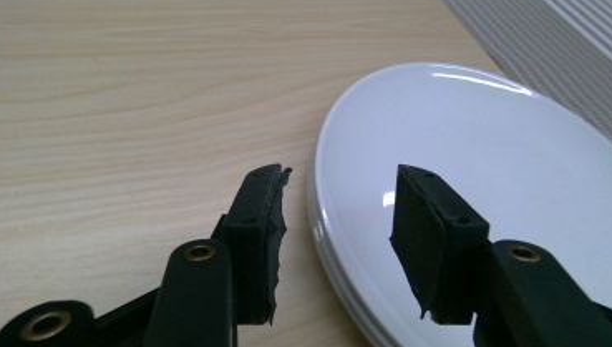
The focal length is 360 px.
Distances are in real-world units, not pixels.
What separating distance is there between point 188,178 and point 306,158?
0.216 feet

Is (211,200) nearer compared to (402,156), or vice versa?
(211,200)

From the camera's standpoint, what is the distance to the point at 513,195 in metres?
0.220

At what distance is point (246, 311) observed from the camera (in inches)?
3.10

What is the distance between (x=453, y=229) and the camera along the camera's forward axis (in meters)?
0.069

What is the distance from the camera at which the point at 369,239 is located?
0.174 metres

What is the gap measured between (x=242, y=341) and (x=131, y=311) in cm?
9.0

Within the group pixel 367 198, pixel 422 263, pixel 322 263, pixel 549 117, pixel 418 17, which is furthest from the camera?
pixel 418 17

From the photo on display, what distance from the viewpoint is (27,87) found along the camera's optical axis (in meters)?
0.195

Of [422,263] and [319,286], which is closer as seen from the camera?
[422,263]

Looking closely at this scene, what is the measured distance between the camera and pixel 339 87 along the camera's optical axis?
0.253m

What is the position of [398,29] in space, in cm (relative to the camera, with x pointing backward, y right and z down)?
(-31.9, 8.3, -12.8)

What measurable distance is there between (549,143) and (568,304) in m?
0.224

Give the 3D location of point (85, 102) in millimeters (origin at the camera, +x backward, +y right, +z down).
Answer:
(-198, -121, -39)

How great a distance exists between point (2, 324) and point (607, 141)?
1.091ft

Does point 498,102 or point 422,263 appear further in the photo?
point 498,102

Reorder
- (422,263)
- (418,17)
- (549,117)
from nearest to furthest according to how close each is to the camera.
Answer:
(422,263) < (549,117) < (418,17)

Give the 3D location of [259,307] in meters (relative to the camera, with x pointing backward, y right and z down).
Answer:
(-0.079, -0.010, 0.030)

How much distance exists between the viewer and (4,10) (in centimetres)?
22.7

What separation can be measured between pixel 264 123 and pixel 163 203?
0.076m

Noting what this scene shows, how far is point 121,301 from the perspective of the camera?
14.4 cm

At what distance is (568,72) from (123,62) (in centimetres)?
38.2

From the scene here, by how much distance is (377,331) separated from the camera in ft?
0.452
